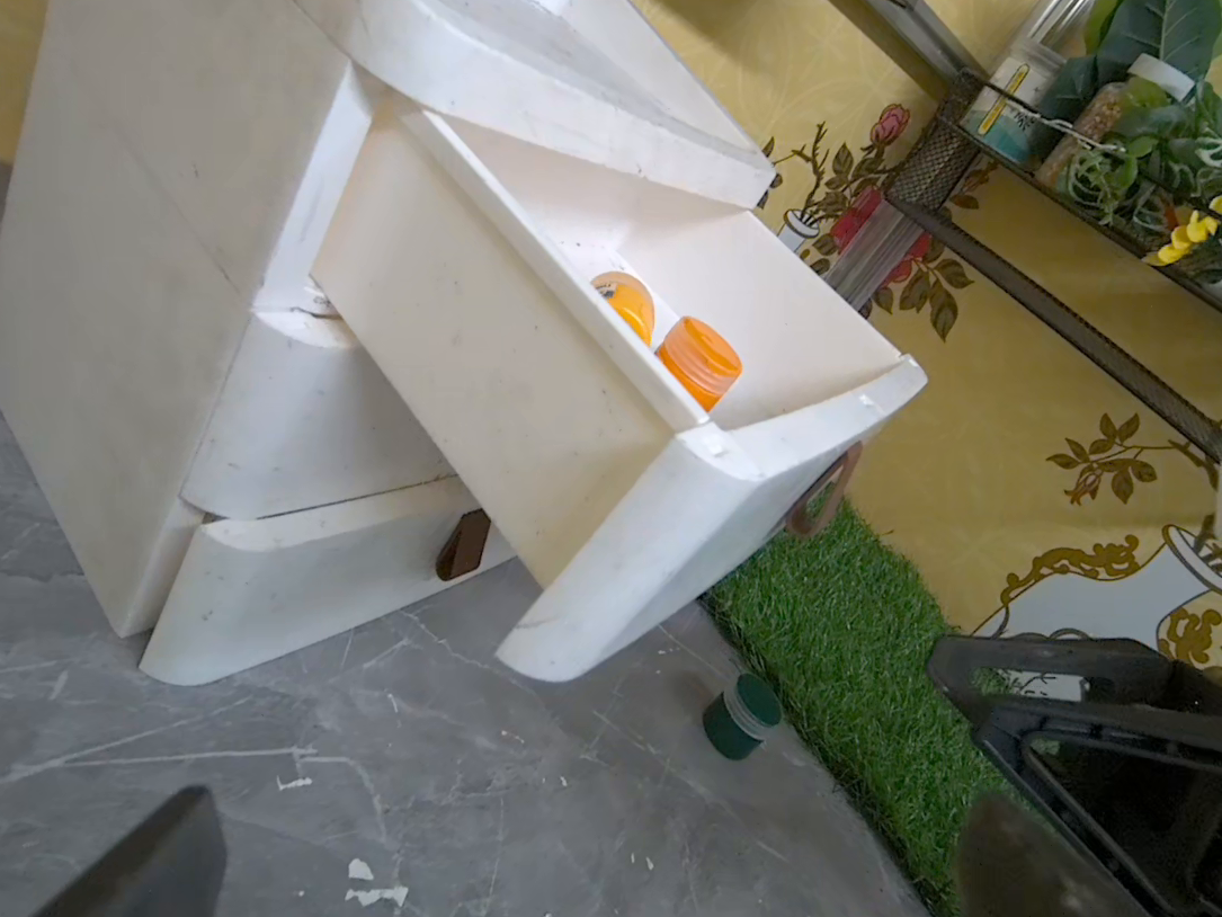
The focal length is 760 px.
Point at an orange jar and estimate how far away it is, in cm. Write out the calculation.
Location: (697, 352)
Opposite edges: (670, 330), (728, 387)
Size in the image = √((728 − 670)² + (387 − 330)²) = 81 px
Actual size ≈ 3.7 cm
Distance from the camera = focal length × actual size / size in the image = 760 × 3.7 / 81 = 34.7 cm
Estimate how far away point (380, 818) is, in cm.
29.9
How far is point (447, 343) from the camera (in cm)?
20.8
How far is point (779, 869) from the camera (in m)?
0.396
